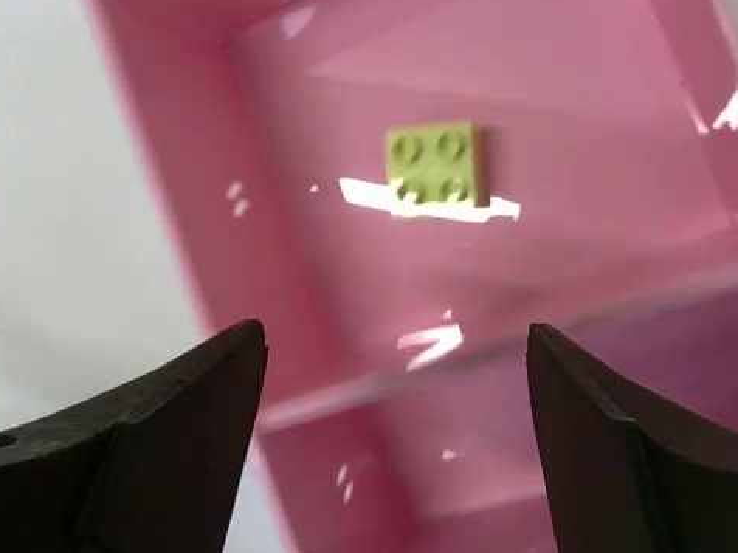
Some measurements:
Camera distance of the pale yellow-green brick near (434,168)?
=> approximately 21.0 centimeters
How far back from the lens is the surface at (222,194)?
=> approximately 21.5 centimeters
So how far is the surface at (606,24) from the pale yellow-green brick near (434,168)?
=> approximately 7.9 centimeters
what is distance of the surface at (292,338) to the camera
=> approximately 22.2 centimeters
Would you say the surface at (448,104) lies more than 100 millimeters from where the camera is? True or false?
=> true
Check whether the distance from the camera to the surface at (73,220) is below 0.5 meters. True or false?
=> true
